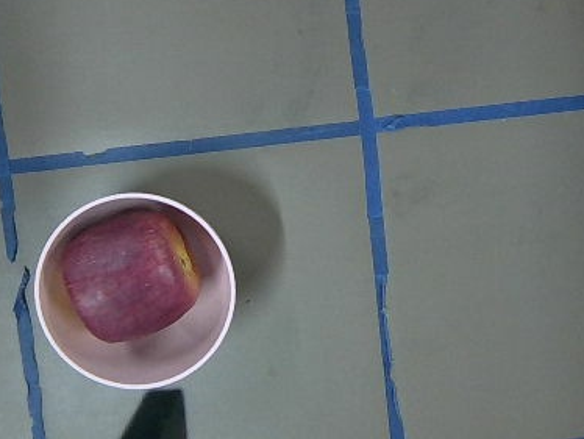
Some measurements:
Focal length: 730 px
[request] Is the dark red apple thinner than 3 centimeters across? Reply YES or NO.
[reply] NO
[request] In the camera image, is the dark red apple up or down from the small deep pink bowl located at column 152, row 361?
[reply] up
